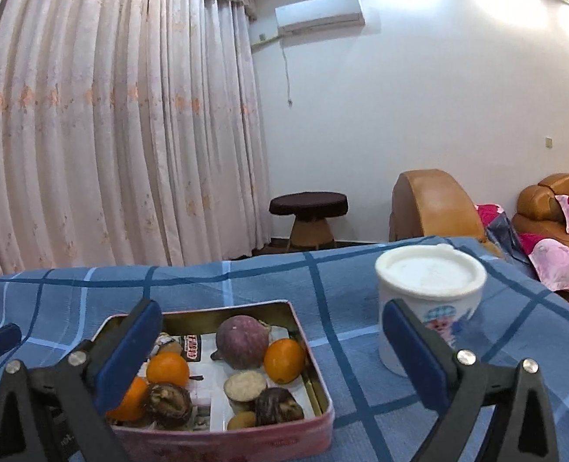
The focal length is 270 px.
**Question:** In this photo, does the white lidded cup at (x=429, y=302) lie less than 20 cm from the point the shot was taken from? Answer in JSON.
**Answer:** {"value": true}

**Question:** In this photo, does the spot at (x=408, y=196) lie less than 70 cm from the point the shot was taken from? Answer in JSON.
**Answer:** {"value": false}

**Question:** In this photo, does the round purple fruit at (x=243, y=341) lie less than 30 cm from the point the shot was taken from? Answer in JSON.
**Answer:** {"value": true}

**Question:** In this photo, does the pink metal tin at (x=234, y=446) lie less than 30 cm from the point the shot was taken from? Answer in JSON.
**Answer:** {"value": true}

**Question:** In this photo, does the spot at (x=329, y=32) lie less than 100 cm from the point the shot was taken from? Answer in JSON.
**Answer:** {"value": false}

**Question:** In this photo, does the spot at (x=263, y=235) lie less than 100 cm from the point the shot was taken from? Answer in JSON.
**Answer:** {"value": false}

